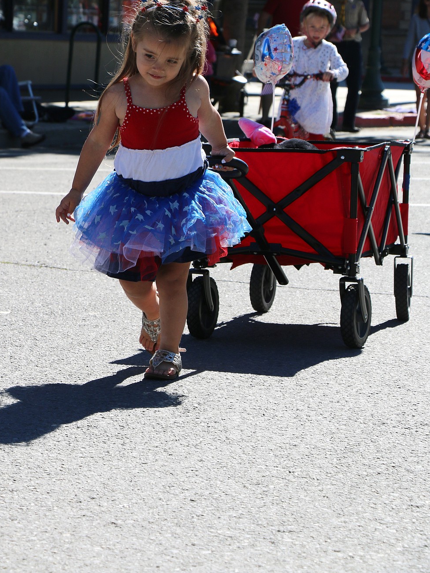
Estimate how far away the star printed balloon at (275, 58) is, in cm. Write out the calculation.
Edges: (275, 25), (274, 85)
Physical size ≈ 34.5 cm
Apparent size = √((275 - 274)² + (85 - 25)²) = 60 px
Focal length ≈ 1130 px
Depth = focal length · physical size / apparent size = 1130 · 34.5 / 60 = 649.8 cm
